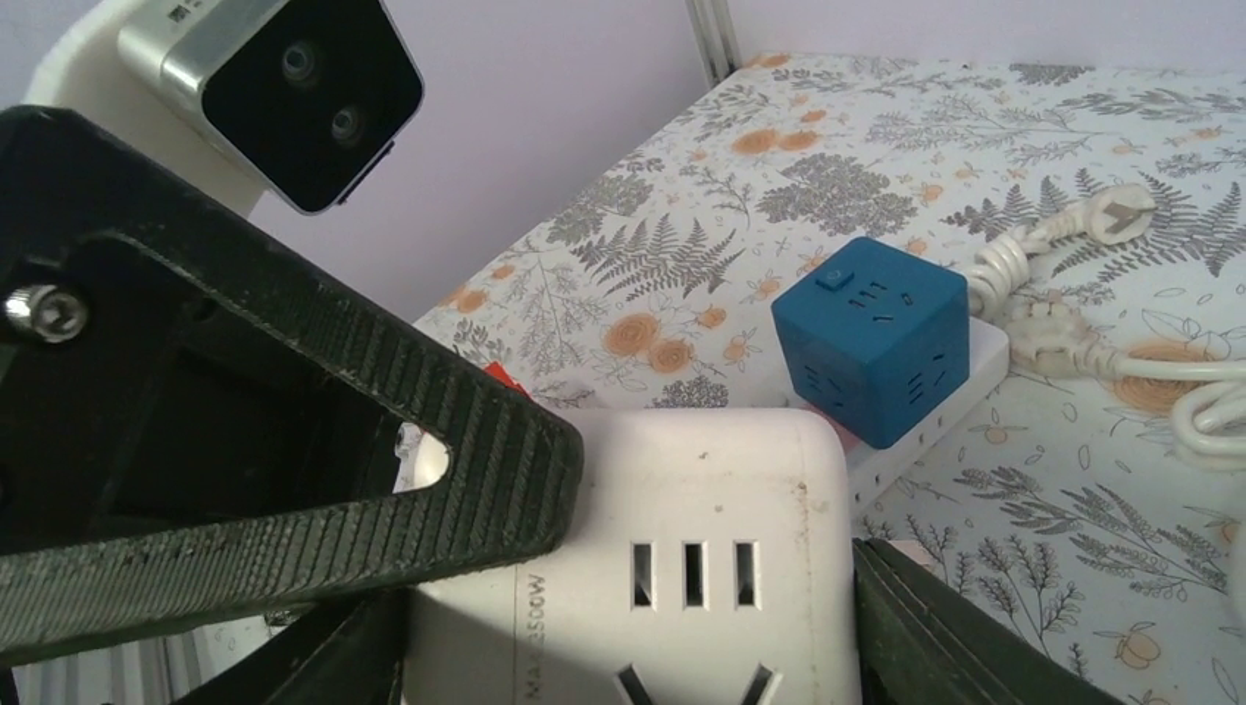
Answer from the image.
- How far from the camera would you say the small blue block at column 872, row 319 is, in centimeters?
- about 25.4 centimeters
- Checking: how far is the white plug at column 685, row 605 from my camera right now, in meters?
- about 0.076 meters
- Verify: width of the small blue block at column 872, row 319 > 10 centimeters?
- no
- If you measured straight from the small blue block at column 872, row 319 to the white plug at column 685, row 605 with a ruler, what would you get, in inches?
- about 8.1 inches
